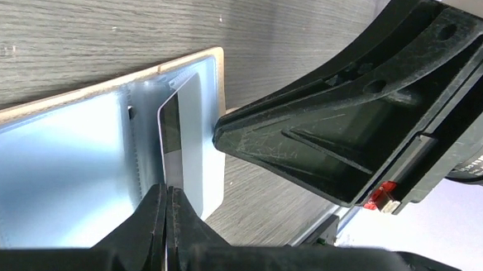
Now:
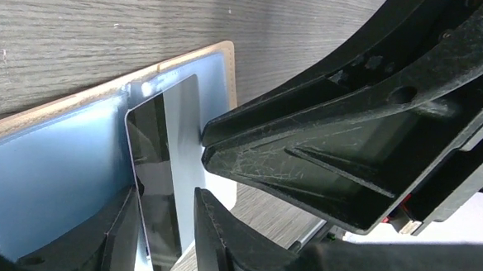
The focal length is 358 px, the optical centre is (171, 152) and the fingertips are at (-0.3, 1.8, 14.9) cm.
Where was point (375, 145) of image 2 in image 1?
[356, 129]
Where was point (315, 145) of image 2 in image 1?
[306, 128]
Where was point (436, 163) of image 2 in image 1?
[404, 143]
